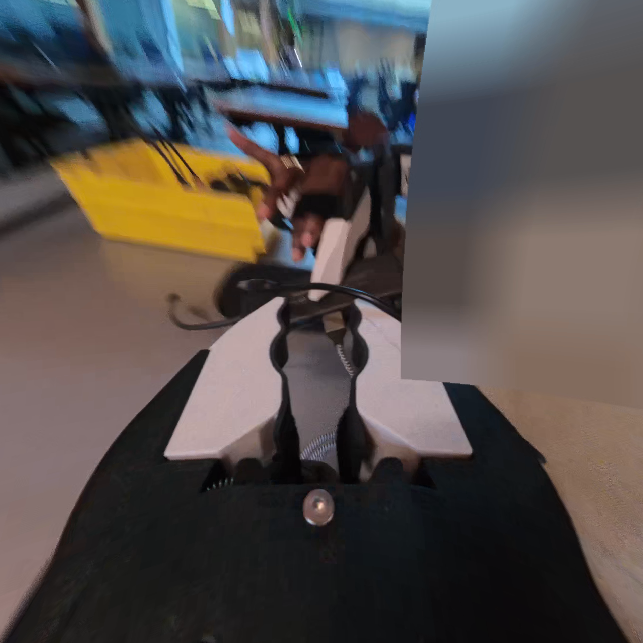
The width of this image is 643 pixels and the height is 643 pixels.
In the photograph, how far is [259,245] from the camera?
42.8 cm

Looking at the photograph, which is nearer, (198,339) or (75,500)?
(75,500)

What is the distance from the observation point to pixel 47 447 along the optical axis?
0.700 feet

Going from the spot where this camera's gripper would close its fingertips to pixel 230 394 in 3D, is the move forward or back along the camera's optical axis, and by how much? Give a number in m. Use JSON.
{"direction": "back", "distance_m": 0.067}

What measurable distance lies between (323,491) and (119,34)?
6.240 metres

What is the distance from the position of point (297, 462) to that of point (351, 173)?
0.750 ft

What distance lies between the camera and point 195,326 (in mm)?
325

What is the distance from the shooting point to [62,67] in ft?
5.984

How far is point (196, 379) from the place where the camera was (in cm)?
8.2

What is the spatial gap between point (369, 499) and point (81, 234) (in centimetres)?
60.6

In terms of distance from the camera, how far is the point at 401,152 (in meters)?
0.229

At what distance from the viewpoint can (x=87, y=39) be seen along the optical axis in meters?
2.947

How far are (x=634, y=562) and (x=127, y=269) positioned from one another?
1.765 feet

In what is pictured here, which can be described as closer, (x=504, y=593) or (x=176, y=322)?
(x=504, y=593)

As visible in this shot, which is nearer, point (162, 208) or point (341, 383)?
point (341, 383)

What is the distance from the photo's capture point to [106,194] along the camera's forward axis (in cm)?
39.5

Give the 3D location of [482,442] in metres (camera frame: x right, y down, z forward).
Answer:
(0.038, 0.029, 0.064)

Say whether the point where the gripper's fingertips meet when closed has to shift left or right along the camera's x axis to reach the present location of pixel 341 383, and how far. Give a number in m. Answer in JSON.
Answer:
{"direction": "right", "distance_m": 0.022}

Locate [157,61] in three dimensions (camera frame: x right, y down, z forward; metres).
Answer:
(-2.198, -3.475, 3.609)

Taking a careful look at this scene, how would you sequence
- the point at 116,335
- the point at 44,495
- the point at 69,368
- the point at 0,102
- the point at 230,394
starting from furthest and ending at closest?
1. the point at 0,102
2. the point at 116,335
3. the point at 69,368
4. the point at 44,495
5. the point at 230,394

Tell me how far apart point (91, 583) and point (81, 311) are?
384mm

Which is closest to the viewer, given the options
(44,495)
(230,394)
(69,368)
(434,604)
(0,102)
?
(434,604)

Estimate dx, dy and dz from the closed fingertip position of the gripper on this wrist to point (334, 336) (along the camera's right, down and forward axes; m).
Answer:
(0.009, 0.019, 0.035)

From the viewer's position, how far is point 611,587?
11.6 centimetres

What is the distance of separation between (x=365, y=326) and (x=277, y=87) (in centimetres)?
307.3

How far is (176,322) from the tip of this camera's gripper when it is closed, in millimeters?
256

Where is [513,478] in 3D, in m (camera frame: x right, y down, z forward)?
(0.041, 0.033, 0.057)
